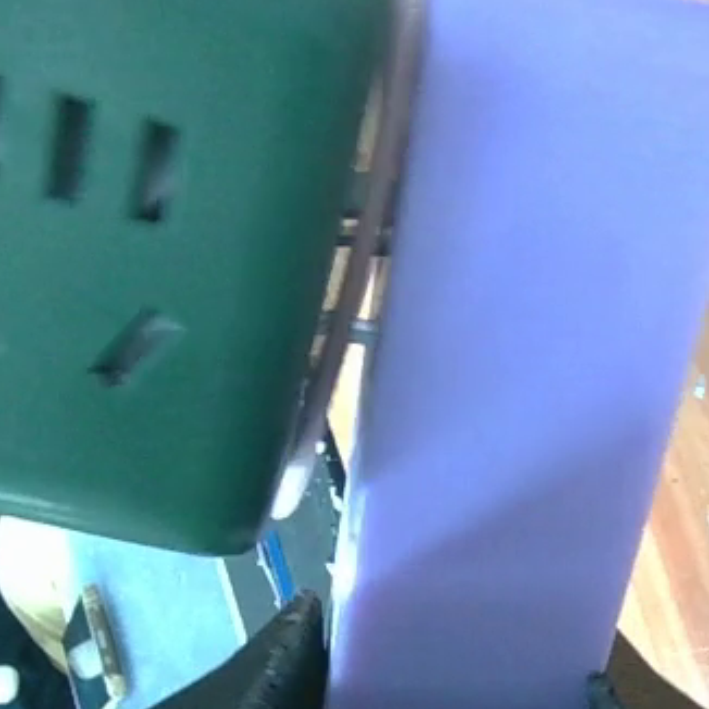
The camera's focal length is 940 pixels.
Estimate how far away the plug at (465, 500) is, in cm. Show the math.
Real span ≈ 3.0 cm
Edge pixels: (353, 482), (640, 530)
Span in pixels = sqrt((640 - 353)^2 + (530 - 482)^2) = 291 px
Depth = focal length * real span / span in pixels = 940 * 3.0 / 291 = 9.7 cm
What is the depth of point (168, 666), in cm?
52.8
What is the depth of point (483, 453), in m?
0.092
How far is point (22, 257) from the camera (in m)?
0.074
